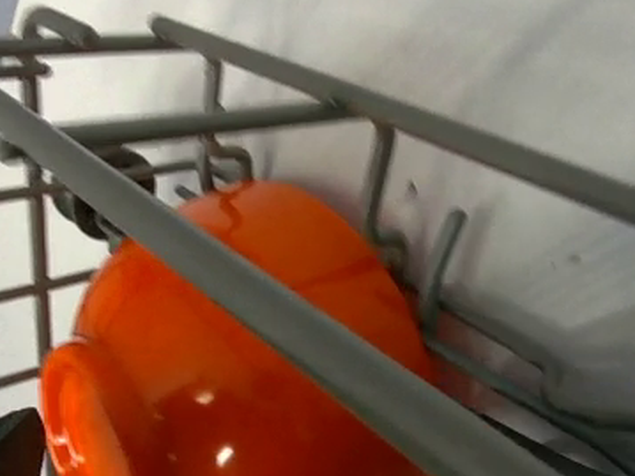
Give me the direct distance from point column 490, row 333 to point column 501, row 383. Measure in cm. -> That's roughly 1.1 cm.
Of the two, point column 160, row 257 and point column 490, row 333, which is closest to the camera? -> Point column 160, row 257, it seems.
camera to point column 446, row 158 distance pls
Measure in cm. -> Looks like 15.1 cm.
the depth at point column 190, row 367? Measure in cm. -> Approximately 13.1 cm.
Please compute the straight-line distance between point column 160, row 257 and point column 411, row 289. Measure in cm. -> It comes to 10.6 cm.
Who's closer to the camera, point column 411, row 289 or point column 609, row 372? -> Closer: point column 609, row 372
